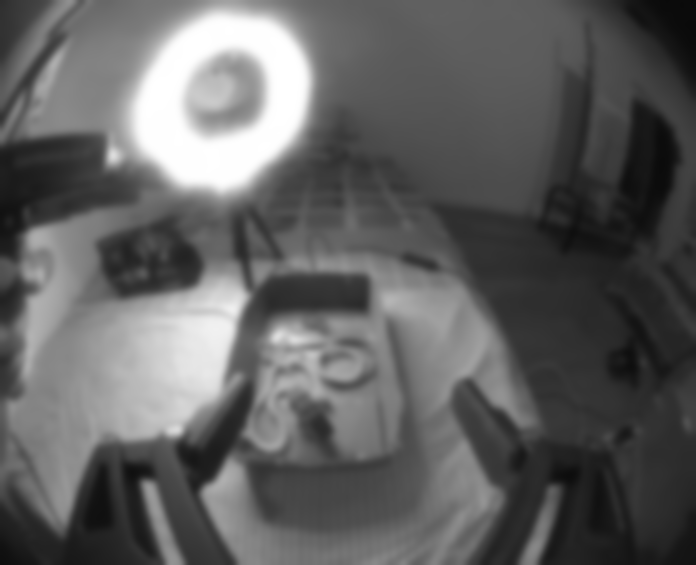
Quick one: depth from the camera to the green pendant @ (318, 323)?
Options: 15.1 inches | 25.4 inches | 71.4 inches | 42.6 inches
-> 15.1 inches
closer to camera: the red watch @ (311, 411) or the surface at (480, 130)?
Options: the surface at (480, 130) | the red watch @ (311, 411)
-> the red watch @ (311, 411)
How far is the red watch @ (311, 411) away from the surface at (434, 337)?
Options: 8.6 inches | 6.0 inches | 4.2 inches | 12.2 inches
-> 8.6 inches
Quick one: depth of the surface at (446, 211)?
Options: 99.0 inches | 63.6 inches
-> 63.6 inches
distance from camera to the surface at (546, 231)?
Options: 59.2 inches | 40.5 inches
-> 59.2 inches
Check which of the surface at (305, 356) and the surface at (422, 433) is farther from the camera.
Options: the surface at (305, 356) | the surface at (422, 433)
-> the surface at (305, 356)
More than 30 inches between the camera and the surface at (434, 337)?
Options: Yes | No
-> No
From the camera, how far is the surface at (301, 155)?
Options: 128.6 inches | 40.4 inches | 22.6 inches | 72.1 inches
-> 40.4 inches
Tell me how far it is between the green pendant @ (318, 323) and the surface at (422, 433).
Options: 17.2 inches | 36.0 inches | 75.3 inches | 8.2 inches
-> 8.2 inches
